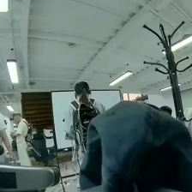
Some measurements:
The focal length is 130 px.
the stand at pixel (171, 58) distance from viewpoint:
0.79 meters
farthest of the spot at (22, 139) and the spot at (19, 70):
the spot at (19, 70)
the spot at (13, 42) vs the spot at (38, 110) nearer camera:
the spot at (13, 42)
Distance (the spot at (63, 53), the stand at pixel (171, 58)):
2.98 meters
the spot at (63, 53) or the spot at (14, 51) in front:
the spot at (14, 51)
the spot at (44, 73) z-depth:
4.23 meters
